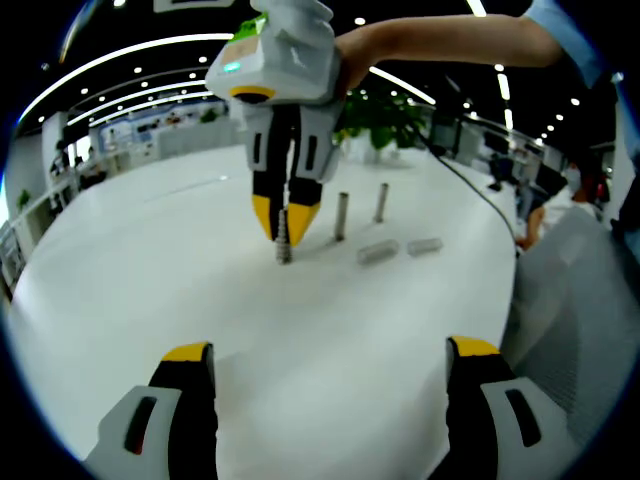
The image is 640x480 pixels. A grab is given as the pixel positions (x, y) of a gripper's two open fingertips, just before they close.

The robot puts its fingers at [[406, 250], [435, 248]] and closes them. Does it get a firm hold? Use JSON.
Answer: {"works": false, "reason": "finger_hits_object"}

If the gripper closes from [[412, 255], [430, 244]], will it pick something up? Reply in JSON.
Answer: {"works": false, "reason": "finger_hits_object"}

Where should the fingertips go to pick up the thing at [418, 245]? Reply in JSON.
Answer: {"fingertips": [[413, 239], [439, 258]]}

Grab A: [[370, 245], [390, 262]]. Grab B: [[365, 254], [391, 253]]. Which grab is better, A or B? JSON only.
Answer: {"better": "A", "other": "too_narrow"}

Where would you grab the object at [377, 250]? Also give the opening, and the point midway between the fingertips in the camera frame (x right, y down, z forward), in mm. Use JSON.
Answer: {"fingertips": [[353, 260], [400, 247]], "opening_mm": 71, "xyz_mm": [59, 9, 235]}

